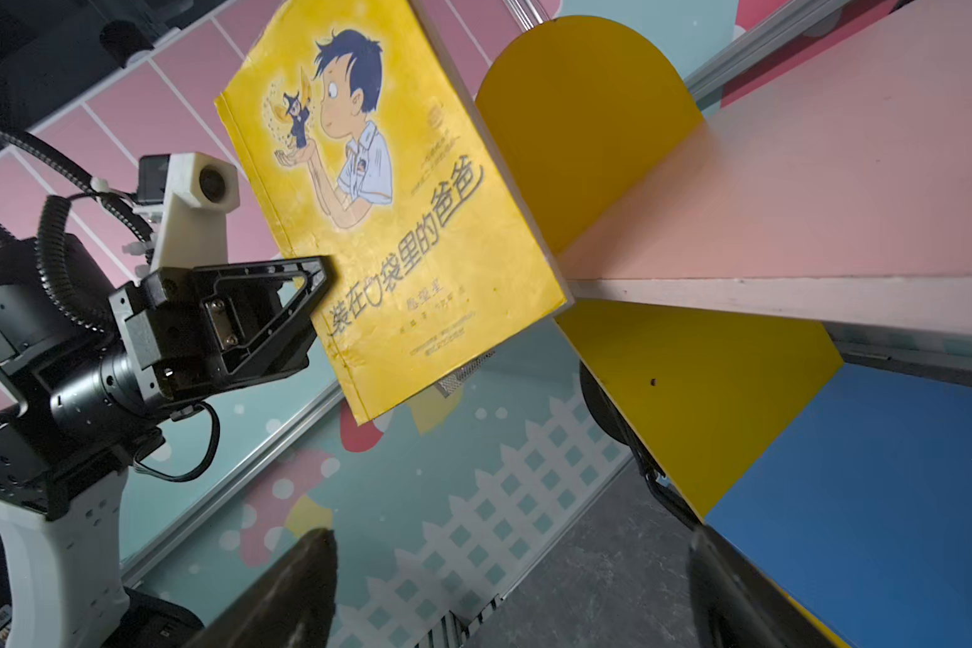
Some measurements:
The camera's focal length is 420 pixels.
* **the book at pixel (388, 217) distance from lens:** 226 mm.
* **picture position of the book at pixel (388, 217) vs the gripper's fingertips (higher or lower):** Higher.
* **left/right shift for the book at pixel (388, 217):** 68 mm left.
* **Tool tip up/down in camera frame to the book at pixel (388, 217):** Up.
